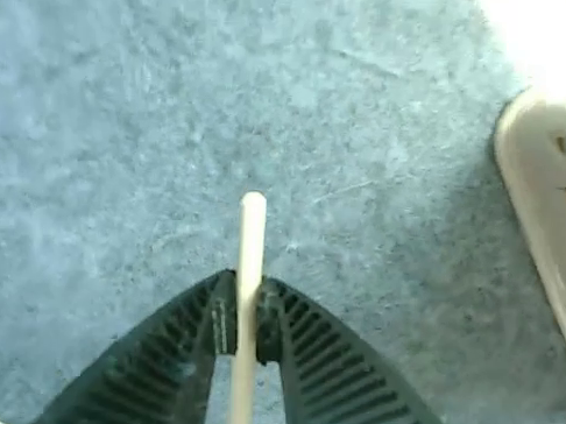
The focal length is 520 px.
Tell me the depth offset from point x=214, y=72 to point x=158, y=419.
-87 mm
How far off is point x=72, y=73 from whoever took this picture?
168 mm
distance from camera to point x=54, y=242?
178 mm
